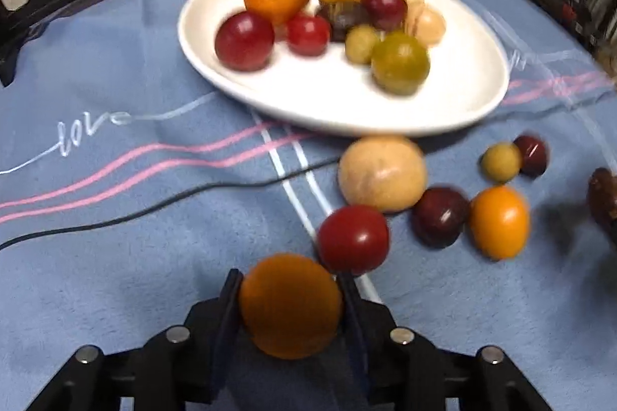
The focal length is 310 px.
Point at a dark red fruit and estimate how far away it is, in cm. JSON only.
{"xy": [354, 235], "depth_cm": 12.6}
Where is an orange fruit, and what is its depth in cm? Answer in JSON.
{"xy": [289, 301], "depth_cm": 9.4}
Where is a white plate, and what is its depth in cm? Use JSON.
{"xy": [323, 92], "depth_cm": 18.8}
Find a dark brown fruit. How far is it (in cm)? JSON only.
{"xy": [534, 149], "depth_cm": 15.6}
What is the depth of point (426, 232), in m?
0.138
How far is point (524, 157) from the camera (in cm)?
16.0
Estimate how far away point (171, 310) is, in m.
0.127
